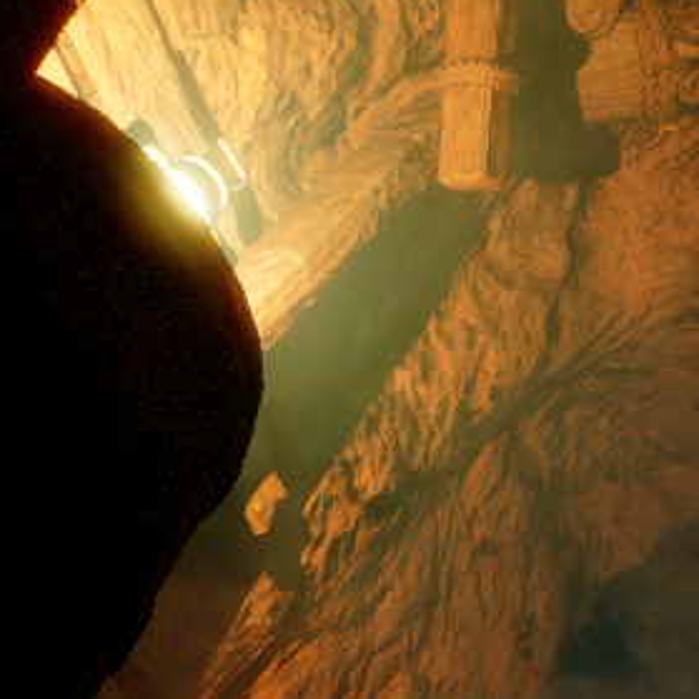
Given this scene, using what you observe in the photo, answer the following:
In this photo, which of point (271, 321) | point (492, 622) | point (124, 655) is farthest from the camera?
point (492, 622)

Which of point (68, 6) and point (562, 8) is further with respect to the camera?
point (562, 8)

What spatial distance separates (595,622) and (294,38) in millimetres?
6095

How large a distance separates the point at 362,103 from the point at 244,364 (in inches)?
81.9

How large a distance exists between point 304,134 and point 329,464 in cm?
115

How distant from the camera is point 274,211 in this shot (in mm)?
2741

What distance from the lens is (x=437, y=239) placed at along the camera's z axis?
10.6ft

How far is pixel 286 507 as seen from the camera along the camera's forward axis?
113 inches

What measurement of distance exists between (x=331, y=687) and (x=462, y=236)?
2031mm

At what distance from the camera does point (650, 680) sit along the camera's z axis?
264 inches

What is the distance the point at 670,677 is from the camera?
660 centimetres

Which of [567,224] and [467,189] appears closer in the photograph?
[467,189]

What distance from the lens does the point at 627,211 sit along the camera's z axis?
3.93m

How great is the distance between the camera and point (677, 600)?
5697 millimetres

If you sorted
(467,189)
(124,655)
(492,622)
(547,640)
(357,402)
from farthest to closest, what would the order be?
(547,640)
(492,622)
(357,402)
(467,189)
(124,655)

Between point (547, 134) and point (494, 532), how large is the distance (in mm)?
2097

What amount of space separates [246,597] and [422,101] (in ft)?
5.81

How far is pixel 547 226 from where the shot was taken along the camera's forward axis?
3922mm

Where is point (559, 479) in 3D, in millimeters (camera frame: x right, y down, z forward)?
(1319, 829, 4889)

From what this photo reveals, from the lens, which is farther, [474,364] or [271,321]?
[474,364]

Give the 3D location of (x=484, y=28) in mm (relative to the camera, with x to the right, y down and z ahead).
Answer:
(412, -929, 2595)

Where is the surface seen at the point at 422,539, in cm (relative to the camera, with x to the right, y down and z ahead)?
(36, 94, 378)

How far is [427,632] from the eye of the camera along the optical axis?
3.86m
